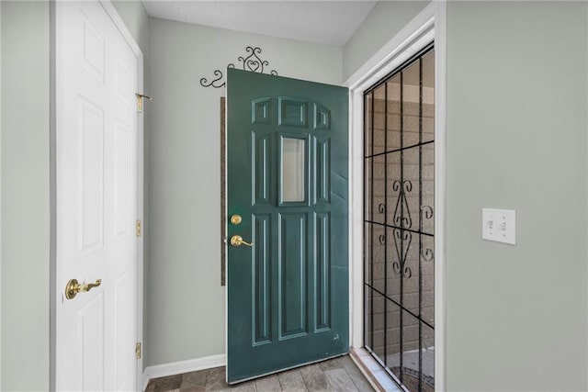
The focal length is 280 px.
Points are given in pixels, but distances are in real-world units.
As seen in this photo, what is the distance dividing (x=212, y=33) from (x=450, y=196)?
1.85 m

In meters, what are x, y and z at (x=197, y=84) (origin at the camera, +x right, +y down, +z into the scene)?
(-0.67, -0.77, 1.96)

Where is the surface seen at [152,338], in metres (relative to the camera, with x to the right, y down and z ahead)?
(-0.94, 0.94, 1.87)

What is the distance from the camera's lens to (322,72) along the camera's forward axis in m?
2.22

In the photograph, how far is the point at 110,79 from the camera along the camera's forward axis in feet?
4.33

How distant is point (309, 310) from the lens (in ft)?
6.48

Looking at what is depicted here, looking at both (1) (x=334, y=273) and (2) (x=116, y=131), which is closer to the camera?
(2) (x=116, y=131)

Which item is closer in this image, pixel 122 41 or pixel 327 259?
pixel 122 41

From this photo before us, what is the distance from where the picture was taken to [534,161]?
34.0 inches

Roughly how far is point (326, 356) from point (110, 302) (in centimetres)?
143

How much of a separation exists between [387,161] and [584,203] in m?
1.19

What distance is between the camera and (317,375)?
1.87 m

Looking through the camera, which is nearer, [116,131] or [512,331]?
[512,331]

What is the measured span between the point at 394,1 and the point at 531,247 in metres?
1.42

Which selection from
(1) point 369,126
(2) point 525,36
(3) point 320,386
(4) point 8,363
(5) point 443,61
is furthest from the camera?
(1) point 369,126

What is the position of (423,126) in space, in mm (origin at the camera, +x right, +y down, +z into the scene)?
(715, -387, 1575)

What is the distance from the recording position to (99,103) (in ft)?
3.97

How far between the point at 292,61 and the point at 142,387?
240 cm

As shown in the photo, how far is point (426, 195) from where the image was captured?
154 centimetres

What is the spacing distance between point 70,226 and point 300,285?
54.7 inches

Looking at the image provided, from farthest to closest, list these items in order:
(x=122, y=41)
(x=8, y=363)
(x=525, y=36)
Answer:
(x=122, y=41)
(x=525, y=36)
(x=8, y=363)

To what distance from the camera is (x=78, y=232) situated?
3.39 ft

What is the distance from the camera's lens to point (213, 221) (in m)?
1.99
